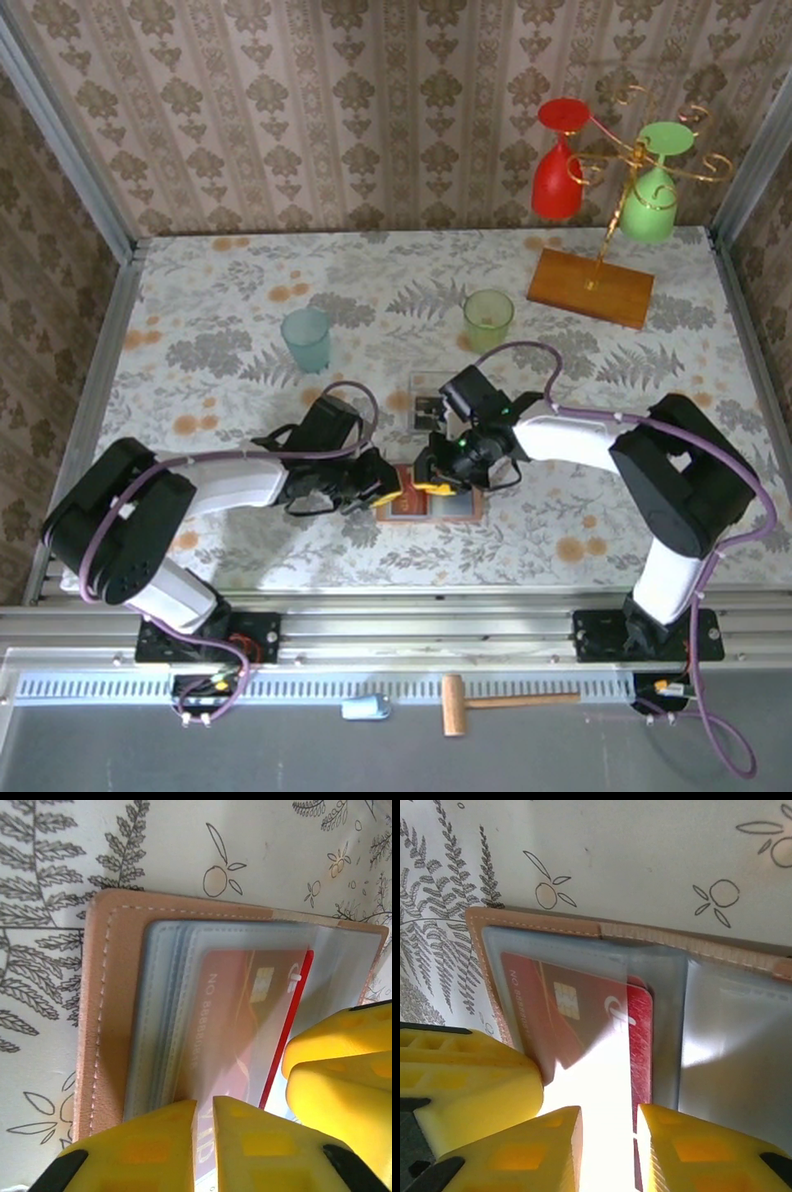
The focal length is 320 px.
1. what depth is the credit card located at (x=559, y=1014) at
Reply in plain English.
The credit card located at (x=559, y=1014) appears at a camera distance of 0.098 metres.
2. Horizontally speaking, is the holder located at (x=728, y=952) right of the tool tip?
yes
3. On the wrist camera, does the arm need to shift up or down to be pointed dead at the credit card located at (x=559, y=1014)? Reply in plain English.
Going by the hand-eye camera, the hand must shift toward the credit card located at (x=559, y=1014) up.
